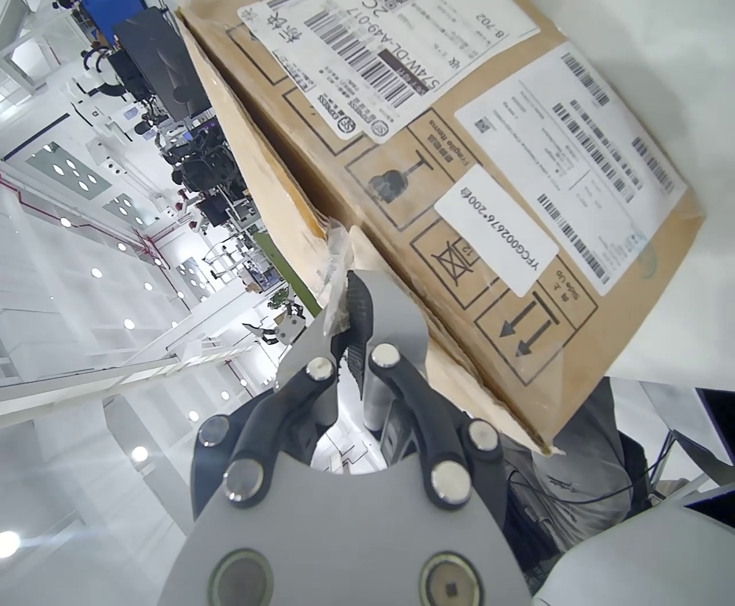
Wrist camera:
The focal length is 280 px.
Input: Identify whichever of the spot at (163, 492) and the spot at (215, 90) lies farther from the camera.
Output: the spot at (163, 492)
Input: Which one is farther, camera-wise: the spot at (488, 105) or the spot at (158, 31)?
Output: the spot at (158, 31)
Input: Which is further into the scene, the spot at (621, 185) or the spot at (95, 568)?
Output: the spot at (95, 568)
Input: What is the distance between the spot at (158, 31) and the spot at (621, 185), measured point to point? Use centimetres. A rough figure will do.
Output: 398 cm
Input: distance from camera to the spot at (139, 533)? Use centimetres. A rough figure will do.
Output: 343 cm
